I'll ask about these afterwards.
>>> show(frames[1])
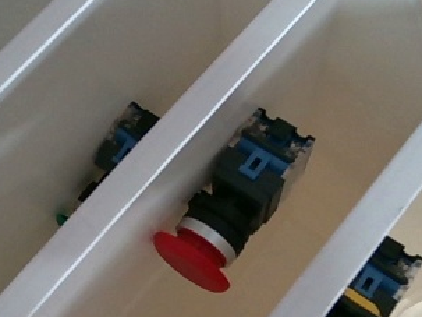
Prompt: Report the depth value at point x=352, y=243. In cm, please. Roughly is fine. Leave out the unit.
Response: 16

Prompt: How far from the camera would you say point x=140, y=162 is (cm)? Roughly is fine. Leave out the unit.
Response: 17

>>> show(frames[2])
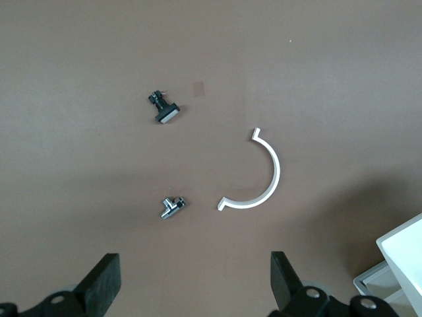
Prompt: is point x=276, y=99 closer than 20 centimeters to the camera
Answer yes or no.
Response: no

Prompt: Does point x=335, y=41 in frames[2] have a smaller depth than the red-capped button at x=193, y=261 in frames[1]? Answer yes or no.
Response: no

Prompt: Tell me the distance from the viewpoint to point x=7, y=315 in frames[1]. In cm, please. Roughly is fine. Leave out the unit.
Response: 15

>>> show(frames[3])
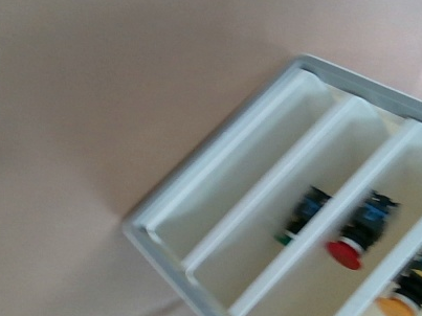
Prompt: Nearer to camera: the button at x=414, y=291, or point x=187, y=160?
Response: button at x=414, y=291

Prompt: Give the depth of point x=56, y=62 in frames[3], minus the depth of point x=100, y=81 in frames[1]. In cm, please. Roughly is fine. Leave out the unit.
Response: 4

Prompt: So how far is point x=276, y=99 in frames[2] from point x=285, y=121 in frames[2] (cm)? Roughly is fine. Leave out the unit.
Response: 5

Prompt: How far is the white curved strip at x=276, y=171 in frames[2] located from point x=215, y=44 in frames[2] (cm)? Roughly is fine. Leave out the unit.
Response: 30

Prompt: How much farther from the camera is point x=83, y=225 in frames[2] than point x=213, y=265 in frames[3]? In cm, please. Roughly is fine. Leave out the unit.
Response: 17

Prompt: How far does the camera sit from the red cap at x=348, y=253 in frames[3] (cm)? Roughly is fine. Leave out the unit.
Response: 40

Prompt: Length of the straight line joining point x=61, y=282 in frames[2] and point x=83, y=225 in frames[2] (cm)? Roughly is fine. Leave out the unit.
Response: 15

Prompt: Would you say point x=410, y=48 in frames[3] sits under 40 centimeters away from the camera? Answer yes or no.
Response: no

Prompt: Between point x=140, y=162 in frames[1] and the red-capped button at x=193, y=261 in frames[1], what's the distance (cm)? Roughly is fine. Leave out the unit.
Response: 6

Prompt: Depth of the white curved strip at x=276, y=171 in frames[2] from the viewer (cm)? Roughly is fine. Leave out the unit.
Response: 55

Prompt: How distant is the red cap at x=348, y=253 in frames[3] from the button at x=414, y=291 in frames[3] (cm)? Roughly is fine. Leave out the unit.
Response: 6

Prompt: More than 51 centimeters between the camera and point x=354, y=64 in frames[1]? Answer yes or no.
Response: no

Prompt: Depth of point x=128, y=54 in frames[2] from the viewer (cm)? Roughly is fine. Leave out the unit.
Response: 53

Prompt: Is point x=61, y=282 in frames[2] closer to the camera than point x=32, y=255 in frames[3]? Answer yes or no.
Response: no

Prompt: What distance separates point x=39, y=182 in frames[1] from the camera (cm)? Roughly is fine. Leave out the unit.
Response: 25

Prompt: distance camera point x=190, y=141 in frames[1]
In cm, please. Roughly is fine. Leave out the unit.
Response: 18

